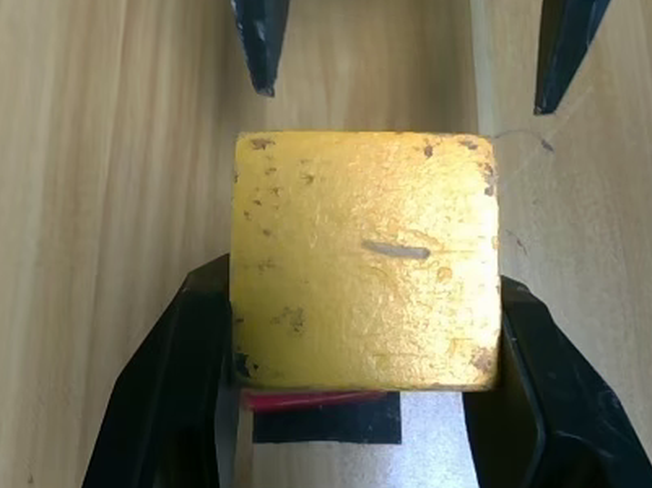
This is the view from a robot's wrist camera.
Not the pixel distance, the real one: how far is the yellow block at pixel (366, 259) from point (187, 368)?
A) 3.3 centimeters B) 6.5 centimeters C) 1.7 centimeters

A) 3.3 centimeters

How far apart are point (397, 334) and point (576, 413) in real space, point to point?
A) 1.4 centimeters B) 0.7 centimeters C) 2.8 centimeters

C) 2.8 centimeters

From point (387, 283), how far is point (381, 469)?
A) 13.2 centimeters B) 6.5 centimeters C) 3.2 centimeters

A) 13.2 centimeters

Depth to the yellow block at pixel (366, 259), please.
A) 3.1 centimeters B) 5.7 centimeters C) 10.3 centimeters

C) 10.3 centimeters

